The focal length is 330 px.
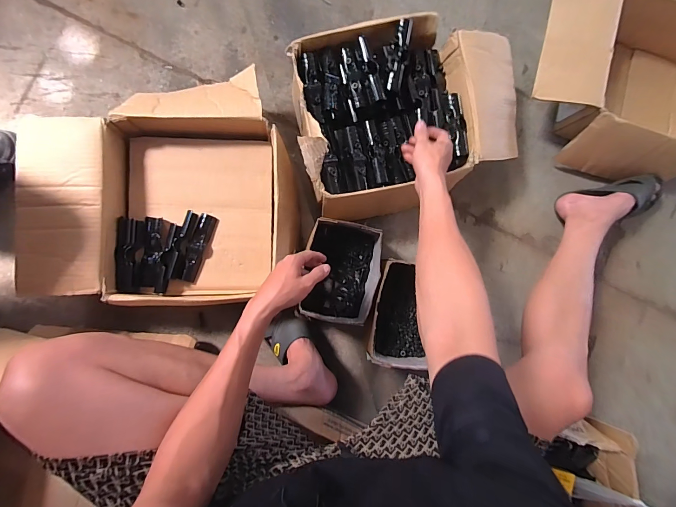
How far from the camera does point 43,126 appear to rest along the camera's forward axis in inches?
22.31

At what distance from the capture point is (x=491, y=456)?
0.894 ft

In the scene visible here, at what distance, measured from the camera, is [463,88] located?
0.67m

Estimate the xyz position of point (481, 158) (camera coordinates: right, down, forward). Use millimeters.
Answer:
(285, -188, 655)

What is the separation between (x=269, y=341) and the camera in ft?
2.27

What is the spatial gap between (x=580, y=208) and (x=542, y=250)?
0.12 m

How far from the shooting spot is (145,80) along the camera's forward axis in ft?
2.32

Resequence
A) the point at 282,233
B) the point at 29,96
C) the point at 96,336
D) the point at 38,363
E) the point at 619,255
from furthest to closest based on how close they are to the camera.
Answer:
the point at 619,255 > the point at 29,96 > the point at 282,233 > the point at 96,336 > the point at 38,363

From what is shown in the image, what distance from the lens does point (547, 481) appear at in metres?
0.26

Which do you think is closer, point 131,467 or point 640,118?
point 131,467

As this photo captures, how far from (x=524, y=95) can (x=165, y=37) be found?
83.6 centimetres

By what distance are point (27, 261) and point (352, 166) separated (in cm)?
58.3

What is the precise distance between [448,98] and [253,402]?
0.68 m

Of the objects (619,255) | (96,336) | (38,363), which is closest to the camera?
(38,363)

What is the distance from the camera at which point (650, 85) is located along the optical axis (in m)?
0.84

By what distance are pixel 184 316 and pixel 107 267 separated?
0.18 meters

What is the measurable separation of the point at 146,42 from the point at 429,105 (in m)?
0.62

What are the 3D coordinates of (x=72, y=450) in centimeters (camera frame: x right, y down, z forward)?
(-28.6, 21.2, 35.7)

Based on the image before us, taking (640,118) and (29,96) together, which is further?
(640,118)

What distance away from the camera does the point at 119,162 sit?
0.60 metres

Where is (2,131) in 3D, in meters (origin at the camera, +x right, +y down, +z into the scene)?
(-0.664, -0.240, 0.654)

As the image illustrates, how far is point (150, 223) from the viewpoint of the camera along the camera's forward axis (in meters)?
0.62

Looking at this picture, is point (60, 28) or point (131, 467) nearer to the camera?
point (131, 467)
